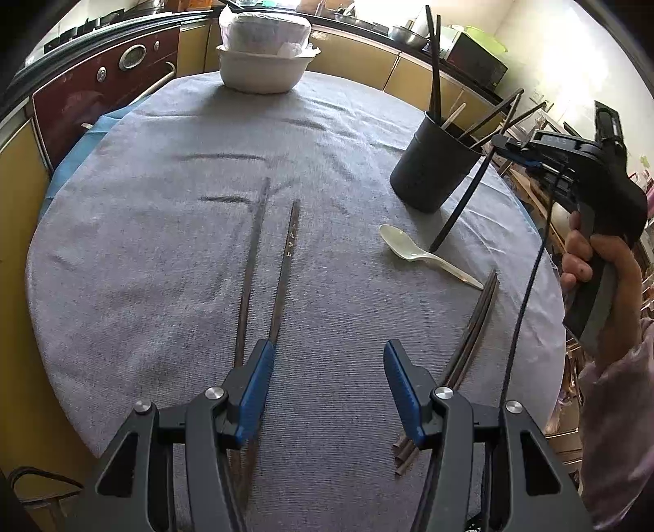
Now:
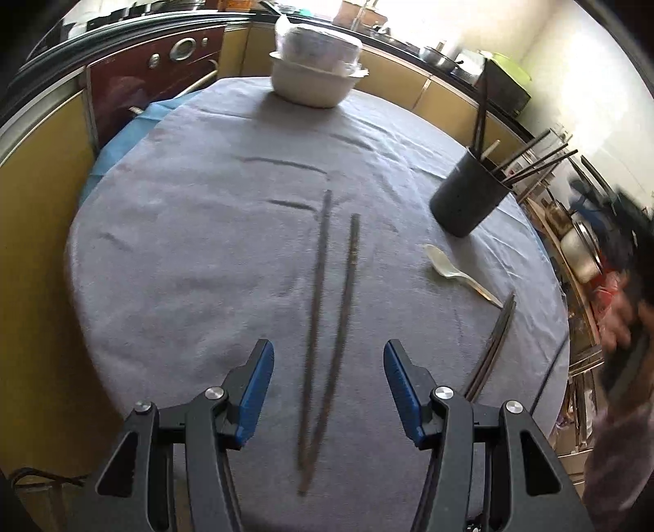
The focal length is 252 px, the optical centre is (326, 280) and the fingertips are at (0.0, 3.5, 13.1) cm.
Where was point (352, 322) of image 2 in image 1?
[287, 323]
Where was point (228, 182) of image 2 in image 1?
[165, 185]
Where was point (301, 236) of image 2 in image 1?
[232, 232]
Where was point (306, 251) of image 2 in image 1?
[236, 248]
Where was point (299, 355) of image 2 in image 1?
[225, 363]
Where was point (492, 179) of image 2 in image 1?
[459, 146]
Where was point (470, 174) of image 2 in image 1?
[431, 142]
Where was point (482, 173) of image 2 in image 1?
[446, 140]
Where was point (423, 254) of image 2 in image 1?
[379, 236]
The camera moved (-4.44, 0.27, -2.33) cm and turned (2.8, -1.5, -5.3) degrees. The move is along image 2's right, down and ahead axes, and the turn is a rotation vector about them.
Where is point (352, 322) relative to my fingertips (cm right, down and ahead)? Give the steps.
Same point in image 1: (287, 323)
Lens distortion: small
Corrected for the turn = (287, 323) rotated by (-2.8, 1.5, 5.3) degrees = (289, 332)
Parallax in x = 289 − 352 = -63 px
Pixels from centre = 289 − 326 = -37 px
Depth = (focal length × move right − pixels from centre × move ahead) / parallax = (252 × (-4.44) − (-37) × (-2.33)) / (-63) = (-1118.88 − 86.21) / (-63) = -1205.09 / (-63) = 19.1 cm
Right of the camera = (x − centre x) × depth / focal length = (352 − 326) × 19.1 / 252 = 2.0 cm
Down from the camera = (y − centre y) × depth / focal length = (322 − 280) × 19.1 / 252 = 3.2 cm
Offset = (right, down, depth) − fingertips = (2.0, 3.2, 19.1) − (0.0, 3.5, 13.1) = (2.0, -0.3, 6.0) cm
Between the fingers? no
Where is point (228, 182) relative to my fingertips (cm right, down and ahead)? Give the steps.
Same point in image 1: (165, 185)
Lens distortion: too large to triangulate
Depth by eye ≈ 22.3 cm
Right of the camera ≈ -9.8 cm
Down from the camera ≈ -9.8 cm
Offset = (right, down, depth) − fingertips = (-9.8, -9.8, 22.3) − (0.0, 3.5, 13.1) = (-9.8, -13.3, 9.2) cm
Between the fingers? no
